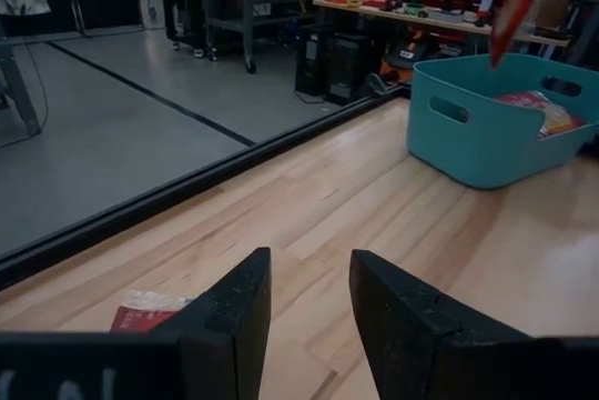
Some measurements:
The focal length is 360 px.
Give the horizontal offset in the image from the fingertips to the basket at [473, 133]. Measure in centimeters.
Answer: Right: 21.8 cm
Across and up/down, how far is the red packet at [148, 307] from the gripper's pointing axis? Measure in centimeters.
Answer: Left: 11.7 cm, down: 11.8 cm
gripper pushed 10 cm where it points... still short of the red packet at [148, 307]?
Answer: Yep
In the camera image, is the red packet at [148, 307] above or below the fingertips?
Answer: Below
